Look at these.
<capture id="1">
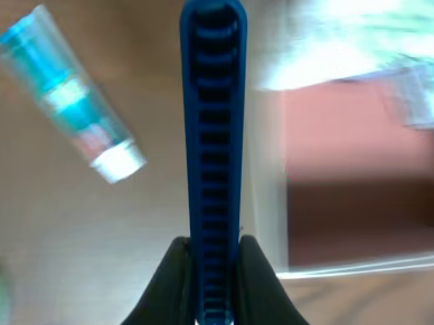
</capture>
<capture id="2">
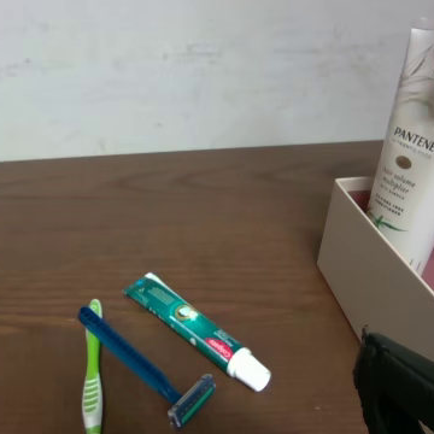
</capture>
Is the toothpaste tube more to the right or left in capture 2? left
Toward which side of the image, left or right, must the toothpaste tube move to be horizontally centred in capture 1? right
